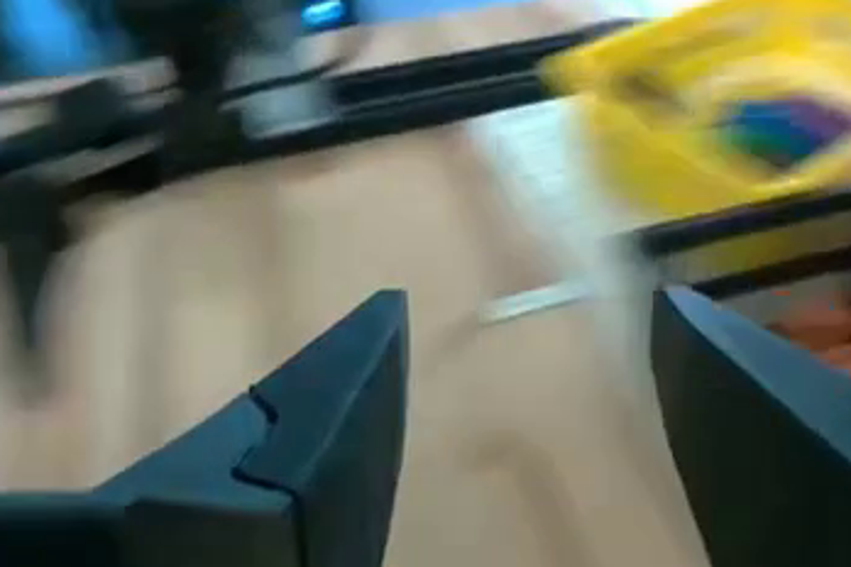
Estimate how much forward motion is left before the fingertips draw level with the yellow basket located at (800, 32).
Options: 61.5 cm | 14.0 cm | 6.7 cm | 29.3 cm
29.3 cm
